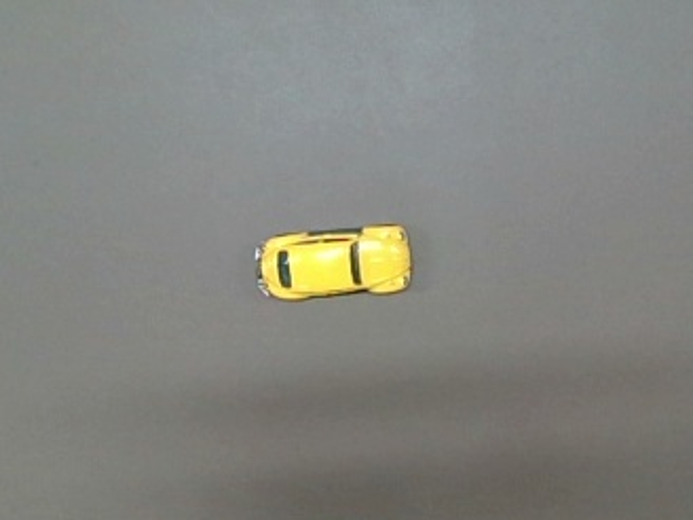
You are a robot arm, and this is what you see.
what depth is the car at pixel (334, 265) at
In inches, please. Leave out the unit. -> 22.4
Distance of pixel (208, 316) from the lens? In inches, please. Leave out the unit. -> 24.0
What's the distance from my viewpoint to pixel (343, 134)? In inches, please. Leave out the unit. -> 23.2
Estimate the camera's range to pixel (117, 451). In inches, please. Leave out the unit. -> 24.7
At what distance from the camera does pixel (123, 419) appear? In inches, please. Leave out the unit. -> 24.5
Compute the depth of pixel (474, 497) in camera coordinates. In inches, please. Leave out the unit. -> 24.0
